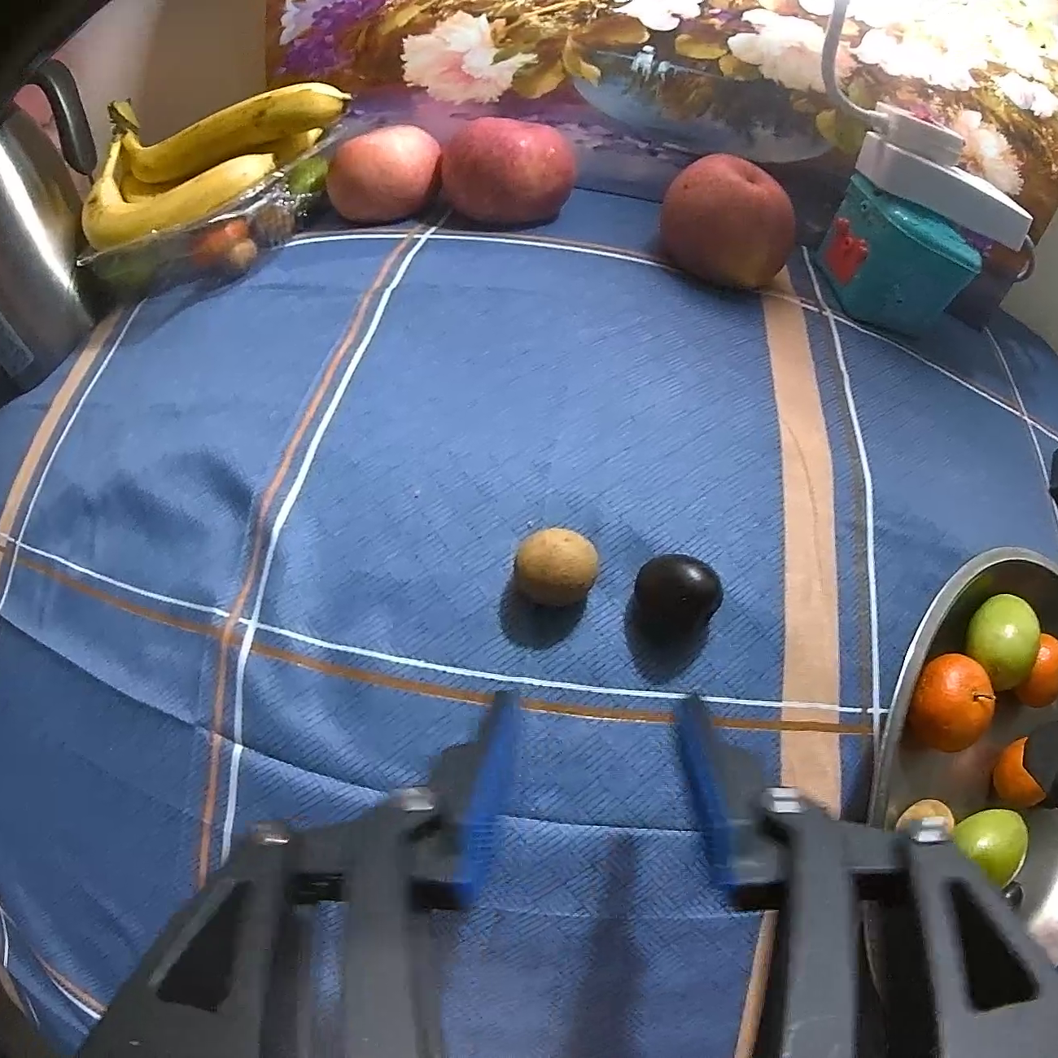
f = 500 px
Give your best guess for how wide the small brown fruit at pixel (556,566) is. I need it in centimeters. 2.7 centimeters
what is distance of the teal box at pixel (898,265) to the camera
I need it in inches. 8.1 inches
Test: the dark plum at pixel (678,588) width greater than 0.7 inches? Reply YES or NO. YES
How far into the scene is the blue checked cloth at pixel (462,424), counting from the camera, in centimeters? 18.5 centimeters
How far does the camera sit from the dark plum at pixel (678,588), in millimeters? 153 millimeters
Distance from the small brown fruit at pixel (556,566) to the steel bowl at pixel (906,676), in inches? 4.8 inches
